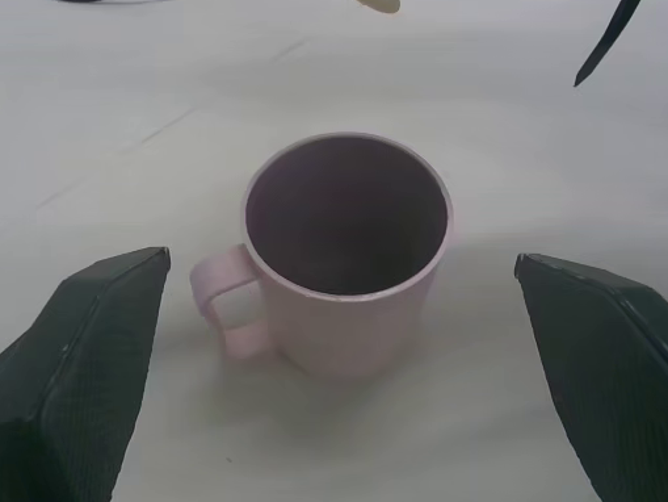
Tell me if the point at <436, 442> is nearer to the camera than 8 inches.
no

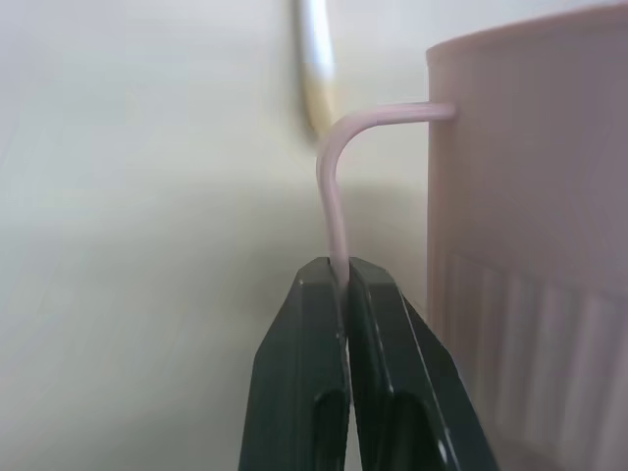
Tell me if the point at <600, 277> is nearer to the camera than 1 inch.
no

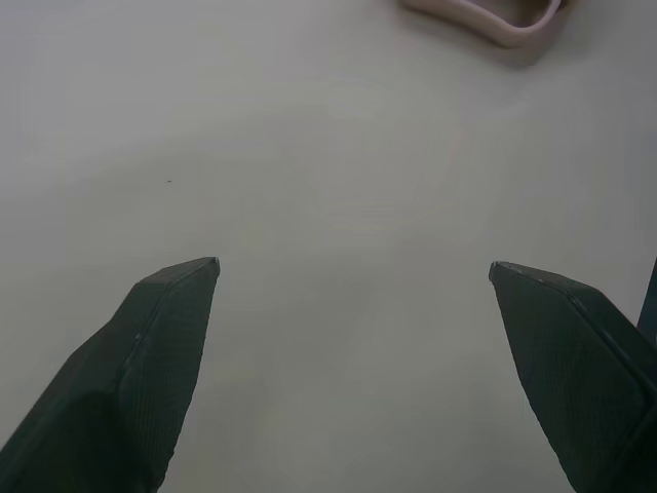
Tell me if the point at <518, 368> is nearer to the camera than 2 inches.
no

